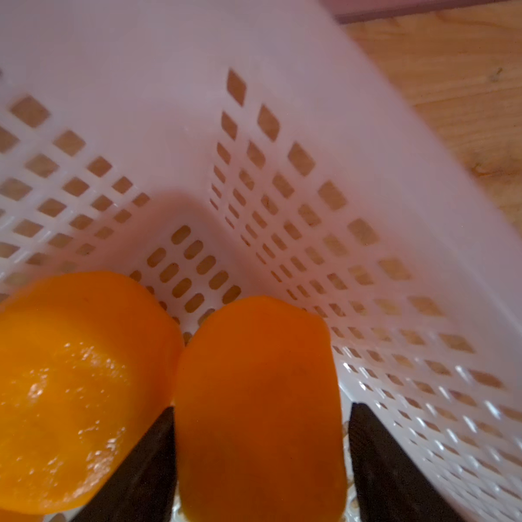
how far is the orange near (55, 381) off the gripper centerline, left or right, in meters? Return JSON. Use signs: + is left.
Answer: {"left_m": 0.066}
